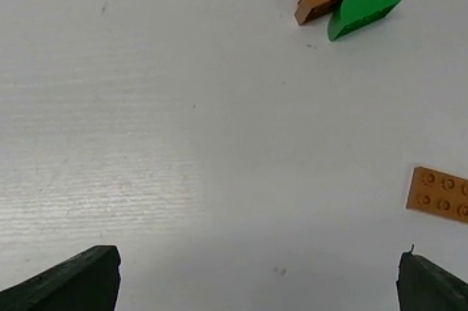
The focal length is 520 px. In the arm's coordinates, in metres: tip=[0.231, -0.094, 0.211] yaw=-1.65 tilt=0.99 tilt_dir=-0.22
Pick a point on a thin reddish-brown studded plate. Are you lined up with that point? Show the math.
Thin reddish-brown studded plate: at (438, 193)
Where the gripper would land if it went straight down: (205, 256)
Error right in the picture ≈ 0.166 m
Error up in the picture ≈ 0.045 m
Picture right, in the arm's axes = (cos(yaw), sin(yaw)) = (cos(-1.65), sin(-1.65)) = (-0.079, -0.997)
Picture up, in the arm's axes = (-sin(yaw), cos(yaw)) = (0.997, -0.079)
Move = error right * picture right + error up * picture up = 0.166 * (-0.079, -0.997) + 0.045 * (0.997, -0.079) = (0.032, -0.169) m
Goal = tip + move = (0.231, -0.094) + (0.032, -0.169) = (0.263, -0.263) m
Length of the move = sqrt(0.032^2 + (-0.169)^2) = 0.172 m
Lined up (within 0.02 m)? 0.172 >= 0.02, so no
